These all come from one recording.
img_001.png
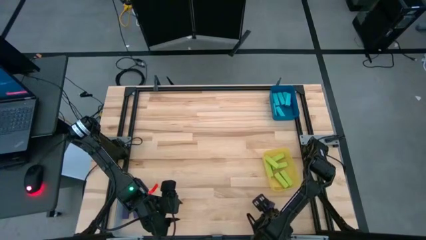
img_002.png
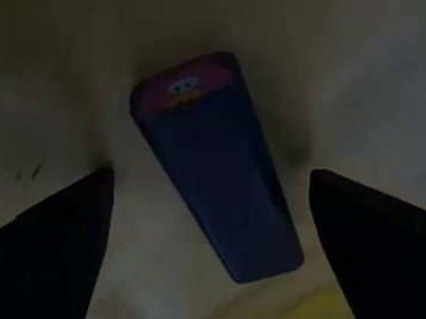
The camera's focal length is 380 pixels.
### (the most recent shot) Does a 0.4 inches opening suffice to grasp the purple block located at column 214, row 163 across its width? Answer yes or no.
No

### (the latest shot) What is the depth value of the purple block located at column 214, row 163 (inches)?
3.5 inches

